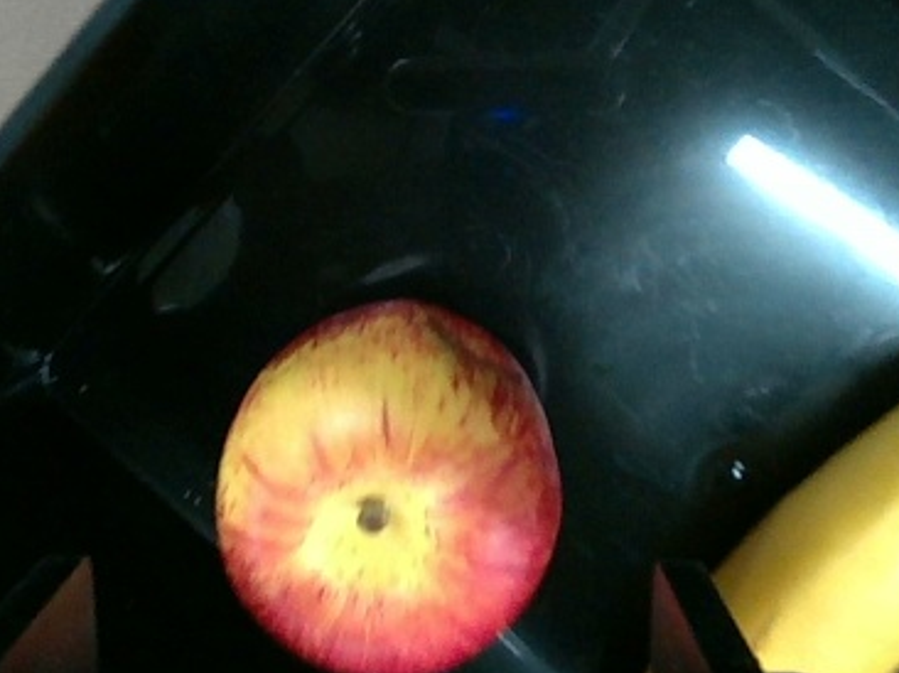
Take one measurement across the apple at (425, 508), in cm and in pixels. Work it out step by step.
True span ~ 6.6 cm
Edge pixels: (236, 414), (544, 568)
Span in the image = sqrt((544 - 236)**2 + (568 - 414)**2) = 344 px
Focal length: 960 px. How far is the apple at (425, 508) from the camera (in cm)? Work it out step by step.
Distance = focal length * true span / span in the image = 960 * 6.6 / 344 = 18.4 cm
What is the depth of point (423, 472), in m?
0.173
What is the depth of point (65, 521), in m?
0.228
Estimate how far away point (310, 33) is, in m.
0.226
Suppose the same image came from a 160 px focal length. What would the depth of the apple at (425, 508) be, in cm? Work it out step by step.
Distance = focal length * true span / span in the image = 160 * 6.6 / 344 = 3.1 cm
